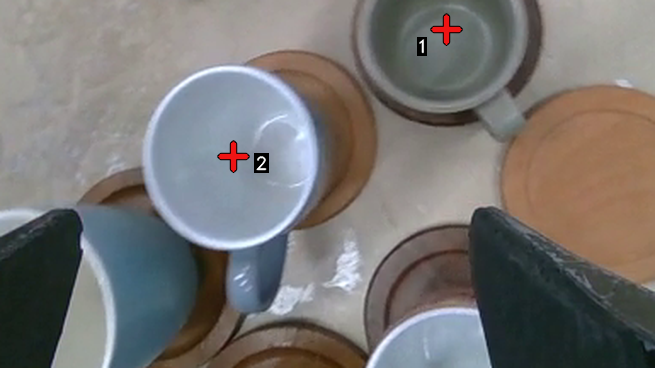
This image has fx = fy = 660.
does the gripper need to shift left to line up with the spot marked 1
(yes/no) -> no
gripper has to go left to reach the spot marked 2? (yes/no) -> yes
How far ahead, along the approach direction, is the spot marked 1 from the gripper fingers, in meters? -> 0.159 m
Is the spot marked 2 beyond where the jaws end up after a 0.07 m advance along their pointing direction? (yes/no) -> yes
